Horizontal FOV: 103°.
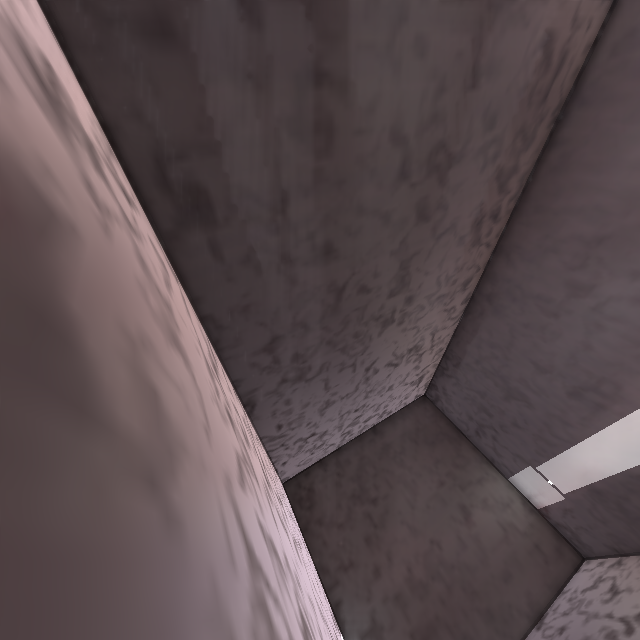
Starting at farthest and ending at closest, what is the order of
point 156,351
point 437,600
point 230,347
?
point 437,600 > point 230,347 > point 156,351

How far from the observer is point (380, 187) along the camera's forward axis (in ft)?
0.76

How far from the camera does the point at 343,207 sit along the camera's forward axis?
226 millimetres

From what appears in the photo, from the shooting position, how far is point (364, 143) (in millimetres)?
200

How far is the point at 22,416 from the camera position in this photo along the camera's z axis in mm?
22

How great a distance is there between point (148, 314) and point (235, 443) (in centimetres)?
9.2

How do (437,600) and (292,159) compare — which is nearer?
(292,159)

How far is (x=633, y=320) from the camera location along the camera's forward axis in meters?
0.30

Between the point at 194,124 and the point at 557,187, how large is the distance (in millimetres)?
416

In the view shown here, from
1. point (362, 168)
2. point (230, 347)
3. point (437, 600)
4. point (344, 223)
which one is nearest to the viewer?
point (362, 168)

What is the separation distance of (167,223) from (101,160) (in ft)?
0.24

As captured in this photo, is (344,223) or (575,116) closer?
(344,223)

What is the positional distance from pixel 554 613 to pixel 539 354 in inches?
16.69

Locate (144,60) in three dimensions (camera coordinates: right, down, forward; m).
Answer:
(-0.085, -0.125, 0.122)

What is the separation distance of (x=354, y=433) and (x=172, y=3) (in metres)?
0.68

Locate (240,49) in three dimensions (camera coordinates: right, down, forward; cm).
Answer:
(-4.3, -14.5, 13.6)

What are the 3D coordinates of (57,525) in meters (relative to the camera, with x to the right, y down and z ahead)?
(-0.022, 0.017, 0.021)

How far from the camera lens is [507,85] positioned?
235 mm

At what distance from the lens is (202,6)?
121 millimetres

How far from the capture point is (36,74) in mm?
62

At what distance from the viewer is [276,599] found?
0.08m

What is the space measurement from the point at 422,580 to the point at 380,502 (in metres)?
0.13
